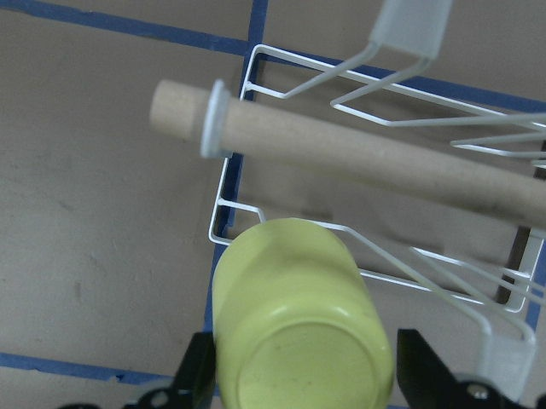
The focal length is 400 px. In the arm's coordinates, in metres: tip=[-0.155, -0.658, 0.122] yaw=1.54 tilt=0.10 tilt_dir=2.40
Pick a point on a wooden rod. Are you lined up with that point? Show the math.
Wooden rod: at (358, 158)
Spot straight below the gripper: (303, 347)
Error right in the picture: about 0.008 m
Error up in the picture: about 0.070 m
Picture right, in the arm's axes = (cos(yaw), sin(yaw)) = (cos(1.54), sin(1.54)) = (0.031, 1.000)
Picture up, in the arm's axes = (-sin(yaw), cos(yaw)) = (-1.000, 0.031)
Move = error right * picture right + error up * picture up = 0.008 * (0.031, 1.000) + 0.070 * (-1.000, 0.031) = (-0.070, 0.010) m
Target = tip + move = (-0.155, -0.658) + (-0.070, 0.010) = (-0.225, -0.648) m
Distance to move = sqrt((-0.070)^2 + 0.010^2) = 0.071 m
Lined up (within 0.02 m)? 0.071 >= 0.02, so no
